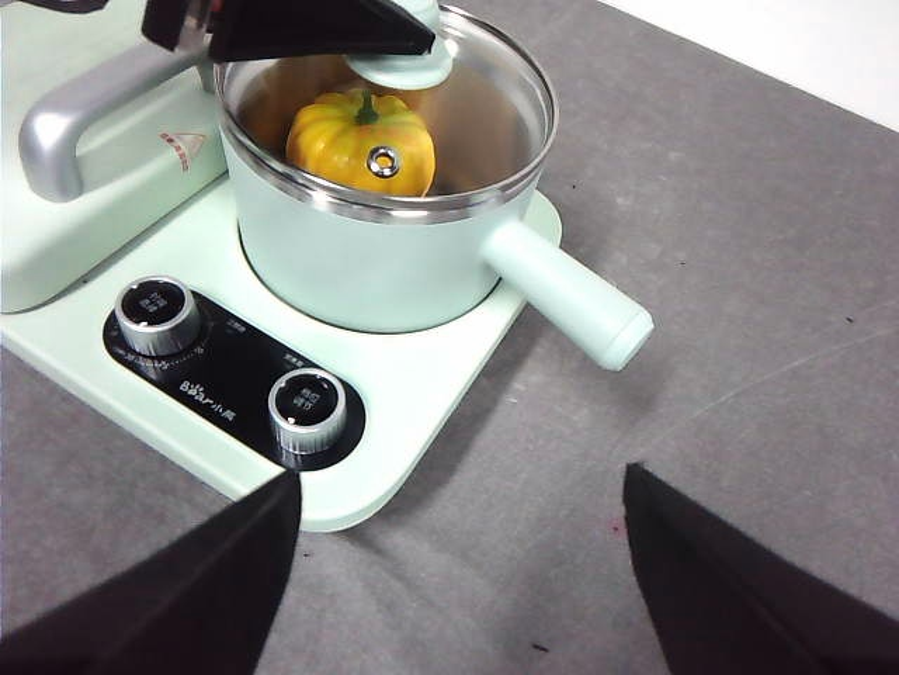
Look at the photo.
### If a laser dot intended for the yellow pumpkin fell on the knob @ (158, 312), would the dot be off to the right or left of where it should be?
left

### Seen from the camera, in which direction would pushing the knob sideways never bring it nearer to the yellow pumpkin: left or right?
left

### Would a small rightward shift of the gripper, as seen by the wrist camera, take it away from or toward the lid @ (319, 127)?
away from

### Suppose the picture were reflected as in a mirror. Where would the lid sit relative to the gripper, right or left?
right

